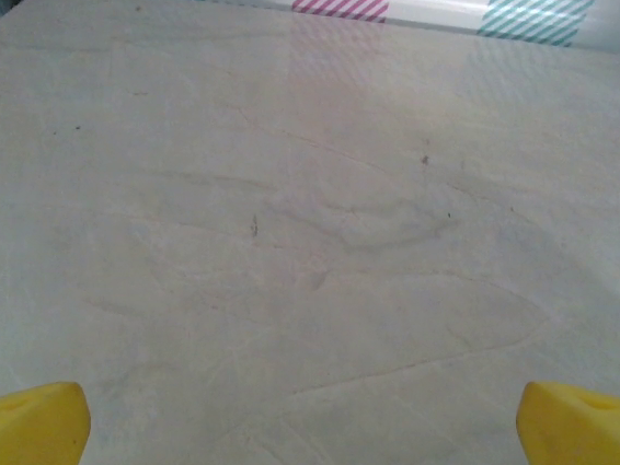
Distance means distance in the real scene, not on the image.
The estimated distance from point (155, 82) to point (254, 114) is 7.4 centimeters.
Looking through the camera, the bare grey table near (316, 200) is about 22.4 centimeters away.
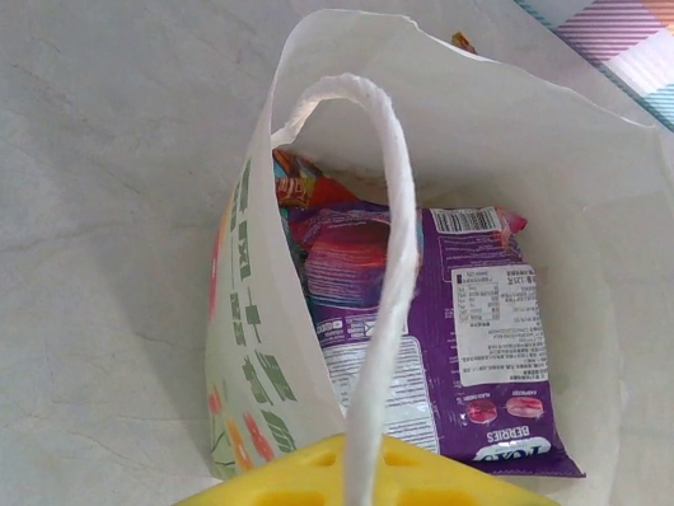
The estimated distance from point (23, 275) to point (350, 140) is 22.1 centimeters.
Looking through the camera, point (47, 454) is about 30.3 centimeters away.
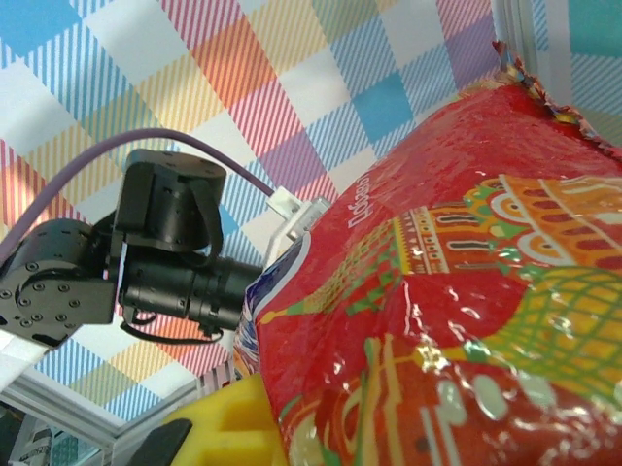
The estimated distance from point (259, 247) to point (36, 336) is 43.4 centimeters.
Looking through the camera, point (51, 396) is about 68.7 centimeters away.
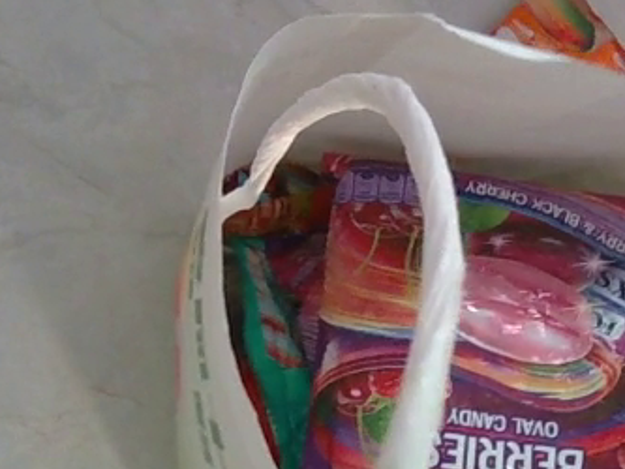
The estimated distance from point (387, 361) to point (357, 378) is 1.1 centimeters.
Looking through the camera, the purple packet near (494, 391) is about 21.5 centimeters away.
